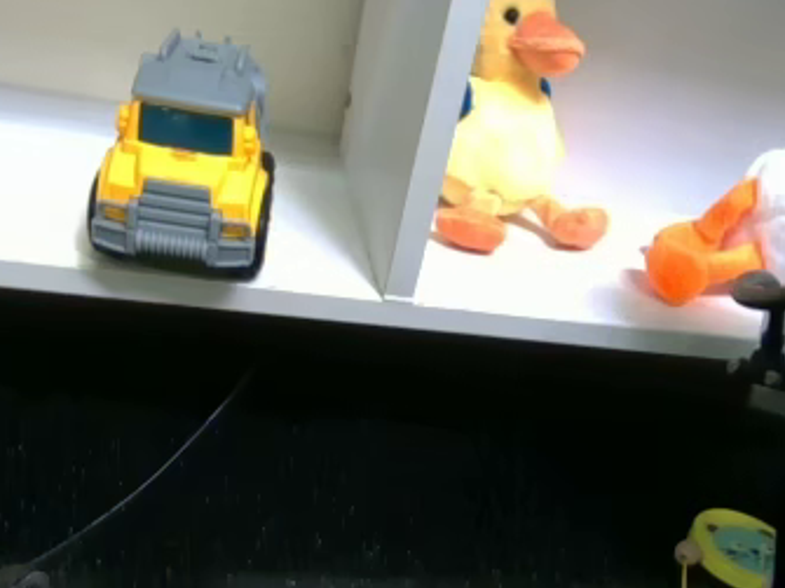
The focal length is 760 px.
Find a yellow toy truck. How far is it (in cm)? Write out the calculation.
Pixel: (181, 193)
Endpoints: (170, 269), (208, 40)
Size in pixels = √((208 − 170)² + (269 − 40)²) = 232 px
Physical size ≈ 8.4 cm
Depth = focal length × physical size / size in pixels = 760 × 8.4 / 232 = 27.5 cm
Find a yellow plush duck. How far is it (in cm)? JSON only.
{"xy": [509, 144], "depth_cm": 35.6}
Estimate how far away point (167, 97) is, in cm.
25.1
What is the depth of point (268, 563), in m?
0.296
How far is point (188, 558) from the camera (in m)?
0.291
